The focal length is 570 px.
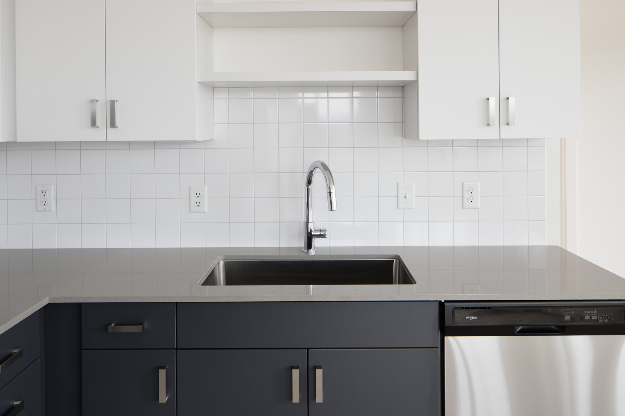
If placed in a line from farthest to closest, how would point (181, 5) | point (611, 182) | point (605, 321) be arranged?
point (611, 182) > point (181, 5) > point (605, 321)

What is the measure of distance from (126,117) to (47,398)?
0.98 metres

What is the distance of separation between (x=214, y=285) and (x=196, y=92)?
28.0 inches

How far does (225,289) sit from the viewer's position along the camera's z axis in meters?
1.77

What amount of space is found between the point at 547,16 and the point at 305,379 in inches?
61.0

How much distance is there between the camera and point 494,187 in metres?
2.46

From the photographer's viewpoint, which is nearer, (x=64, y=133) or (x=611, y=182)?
(x=64, y=133)

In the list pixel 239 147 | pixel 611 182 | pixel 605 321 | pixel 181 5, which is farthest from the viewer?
pixel 611 182

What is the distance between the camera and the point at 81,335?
1.76 m

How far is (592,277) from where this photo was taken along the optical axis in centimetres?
186

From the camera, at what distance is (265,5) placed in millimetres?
2112

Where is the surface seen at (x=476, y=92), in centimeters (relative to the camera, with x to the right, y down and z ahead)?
(61, -43, 209)

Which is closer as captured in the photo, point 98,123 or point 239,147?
point 98,123

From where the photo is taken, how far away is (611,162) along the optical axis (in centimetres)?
335

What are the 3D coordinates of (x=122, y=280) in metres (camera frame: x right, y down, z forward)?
(-0.63, 0.24, 1.88)

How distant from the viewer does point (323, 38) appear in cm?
242

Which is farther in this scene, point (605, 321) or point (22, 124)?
point (22, 124)

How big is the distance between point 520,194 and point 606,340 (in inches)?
34.1

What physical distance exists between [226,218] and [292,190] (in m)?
0.31

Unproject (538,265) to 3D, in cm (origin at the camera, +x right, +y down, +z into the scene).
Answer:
(82, 21, 206)

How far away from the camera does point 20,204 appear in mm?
2461

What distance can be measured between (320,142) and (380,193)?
0.34m

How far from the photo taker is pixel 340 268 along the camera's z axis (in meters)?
2.32
